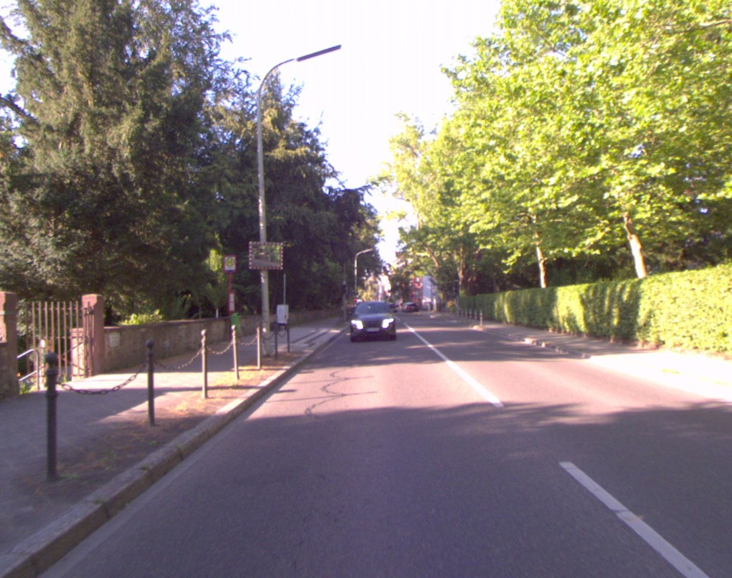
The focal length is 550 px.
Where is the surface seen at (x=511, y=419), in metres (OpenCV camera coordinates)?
(1.96, 1.76, 7.33)

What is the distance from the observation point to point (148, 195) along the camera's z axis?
44.0 feet

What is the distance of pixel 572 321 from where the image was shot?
68.7ft

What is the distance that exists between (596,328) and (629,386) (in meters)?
9.15

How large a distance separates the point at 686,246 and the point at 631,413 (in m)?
35.2

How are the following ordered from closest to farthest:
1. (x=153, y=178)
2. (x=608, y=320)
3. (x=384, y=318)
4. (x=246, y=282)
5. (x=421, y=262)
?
(x=153, y=178)
(x=608, y=320)
(x=384, y=318)
(x=246, y=282)
(x=421, y=262)

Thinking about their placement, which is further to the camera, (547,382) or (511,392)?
(547,382)

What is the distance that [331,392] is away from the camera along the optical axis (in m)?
10.2

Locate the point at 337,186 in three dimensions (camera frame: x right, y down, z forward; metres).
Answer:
(-2.27, -7.95, 43.43)

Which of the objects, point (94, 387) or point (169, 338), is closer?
point (94, 387)

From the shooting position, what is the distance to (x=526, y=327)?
2789 centimetres

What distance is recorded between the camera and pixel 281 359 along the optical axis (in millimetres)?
15589

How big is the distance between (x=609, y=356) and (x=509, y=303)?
16.8 m

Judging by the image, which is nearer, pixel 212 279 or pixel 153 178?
pixel 153 178

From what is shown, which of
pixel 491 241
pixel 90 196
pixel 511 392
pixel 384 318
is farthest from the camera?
pixel 491 241

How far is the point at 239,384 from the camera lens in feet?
35.0

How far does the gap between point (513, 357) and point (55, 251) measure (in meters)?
11.6

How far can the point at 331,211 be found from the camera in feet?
130

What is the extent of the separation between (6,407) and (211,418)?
3.30 meters

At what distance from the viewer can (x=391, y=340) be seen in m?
22.3

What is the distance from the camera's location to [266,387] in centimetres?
1043

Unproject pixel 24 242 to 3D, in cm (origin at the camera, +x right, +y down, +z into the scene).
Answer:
(-740, -99, 1200)

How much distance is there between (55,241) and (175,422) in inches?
255
